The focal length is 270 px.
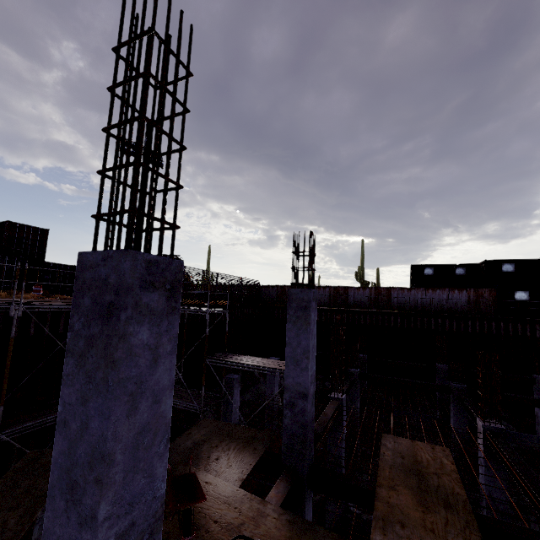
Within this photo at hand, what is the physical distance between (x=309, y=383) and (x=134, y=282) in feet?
17.5

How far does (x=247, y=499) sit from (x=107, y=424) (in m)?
4.62

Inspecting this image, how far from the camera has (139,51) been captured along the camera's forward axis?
7.82 feet

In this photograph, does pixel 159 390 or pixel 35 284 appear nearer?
pixel 159 390

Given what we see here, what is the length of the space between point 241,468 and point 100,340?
573 centimetres

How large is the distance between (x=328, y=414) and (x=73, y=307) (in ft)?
30.5

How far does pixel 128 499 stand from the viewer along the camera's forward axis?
201 cm

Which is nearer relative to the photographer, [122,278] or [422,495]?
[122,278]

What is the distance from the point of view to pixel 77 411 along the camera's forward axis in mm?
2035

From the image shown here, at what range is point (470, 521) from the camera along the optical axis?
191 inches

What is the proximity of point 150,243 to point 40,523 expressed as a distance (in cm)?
1073

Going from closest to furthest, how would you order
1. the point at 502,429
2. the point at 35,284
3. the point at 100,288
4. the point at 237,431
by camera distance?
1. the point at 100,288
2. the point at 237,431
3. the point at 502,429
4. the point at 35,284

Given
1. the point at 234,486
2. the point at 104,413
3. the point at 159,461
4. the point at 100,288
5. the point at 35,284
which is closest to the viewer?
the point at 104,413

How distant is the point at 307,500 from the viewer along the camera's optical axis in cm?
613

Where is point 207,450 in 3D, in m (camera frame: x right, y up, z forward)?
(-1.56, -4.53, 6.80)

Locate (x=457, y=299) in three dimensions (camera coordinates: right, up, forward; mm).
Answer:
(16481, -2630, 23703)

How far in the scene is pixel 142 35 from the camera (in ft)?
7.71

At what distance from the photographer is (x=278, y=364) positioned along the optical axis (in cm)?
1077

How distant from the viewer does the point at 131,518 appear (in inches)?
80.0

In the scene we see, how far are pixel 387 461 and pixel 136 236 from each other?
16.0 metres

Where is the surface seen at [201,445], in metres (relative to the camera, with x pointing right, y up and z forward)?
(-1.79, -4.55, 7.02)

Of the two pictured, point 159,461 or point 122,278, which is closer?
point 122,278

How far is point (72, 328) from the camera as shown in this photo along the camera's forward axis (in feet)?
7.14
